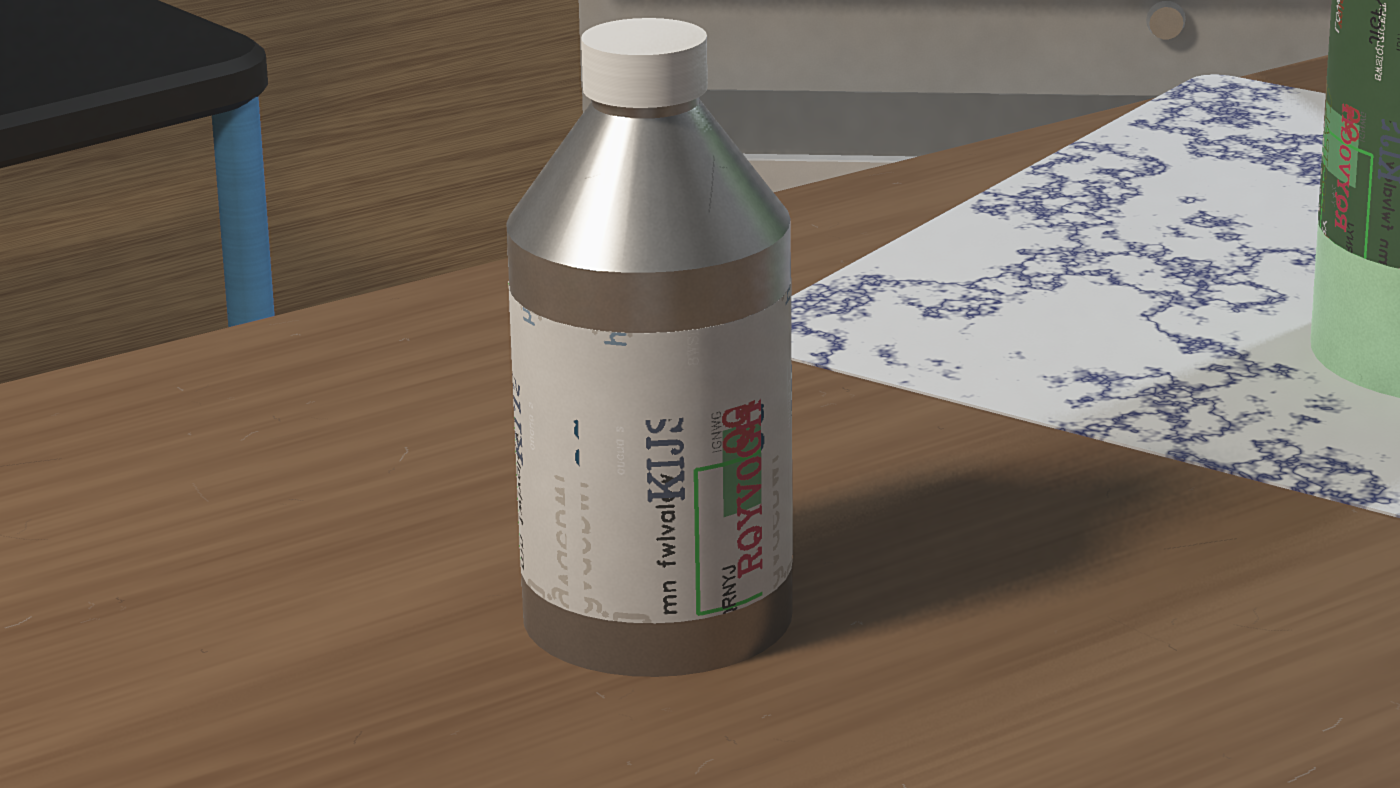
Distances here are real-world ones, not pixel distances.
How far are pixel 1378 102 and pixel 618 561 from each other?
0.924 feet

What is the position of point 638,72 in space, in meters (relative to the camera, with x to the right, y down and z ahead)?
(-0.014, -0.076, 0.764)

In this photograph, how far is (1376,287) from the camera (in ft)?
3.11

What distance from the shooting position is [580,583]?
2.626 feet

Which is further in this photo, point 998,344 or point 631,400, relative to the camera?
point 998,344

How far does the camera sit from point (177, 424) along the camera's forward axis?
0.95 m

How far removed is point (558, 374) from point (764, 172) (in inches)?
59.16

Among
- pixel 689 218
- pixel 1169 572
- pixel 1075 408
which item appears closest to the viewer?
pixel 689 218

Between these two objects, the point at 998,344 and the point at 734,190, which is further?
the point at 998,344

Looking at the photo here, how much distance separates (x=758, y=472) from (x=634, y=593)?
0.04m

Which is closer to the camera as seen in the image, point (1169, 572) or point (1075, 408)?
point (1169, 572)

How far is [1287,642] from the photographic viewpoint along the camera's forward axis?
2.678 ft

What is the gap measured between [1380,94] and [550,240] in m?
0.28

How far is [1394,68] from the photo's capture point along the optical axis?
36.23 inches

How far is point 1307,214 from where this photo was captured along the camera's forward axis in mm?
1097

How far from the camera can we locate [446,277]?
1.06m

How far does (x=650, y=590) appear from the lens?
79.5 cm

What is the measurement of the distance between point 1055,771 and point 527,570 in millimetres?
146

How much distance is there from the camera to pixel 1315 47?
7.635 ft

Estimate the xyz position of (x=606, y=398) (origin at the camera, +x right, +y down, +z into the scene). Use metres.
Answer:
(-0.022, 0.001, 0.777)

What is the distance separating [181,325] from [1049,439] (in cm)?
187.2

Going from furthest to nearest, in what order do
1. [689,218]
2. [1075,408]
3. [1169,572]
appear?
[1075,408]
[1169,572]
[689,218]

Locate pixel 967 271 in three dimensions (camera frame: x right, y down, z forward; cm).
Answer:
(8.7, -4.0, 105.4)
